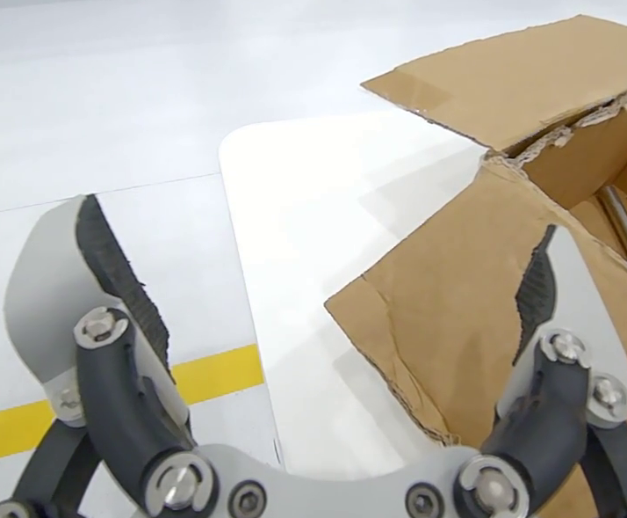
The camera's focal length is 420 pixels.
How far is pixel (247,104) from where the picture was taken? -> approx. 1543 mm
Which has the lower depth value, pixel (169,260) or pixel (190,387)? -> pixel (190,387)
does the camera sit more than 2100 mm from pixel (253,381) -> no
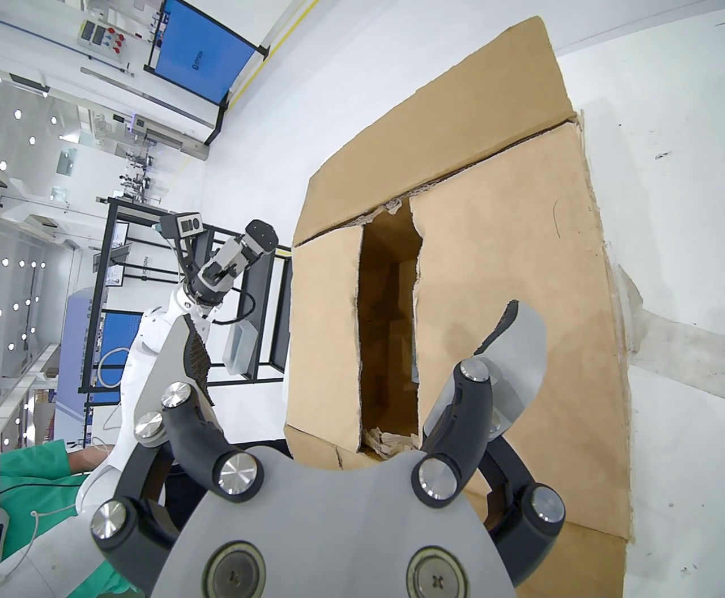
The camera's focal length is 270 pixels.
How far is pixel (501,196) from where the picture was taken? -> approx. 180 mm
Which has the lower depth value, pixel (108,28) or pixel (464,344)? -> pixel (464,344)
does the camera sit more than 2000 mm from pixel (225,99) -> yes
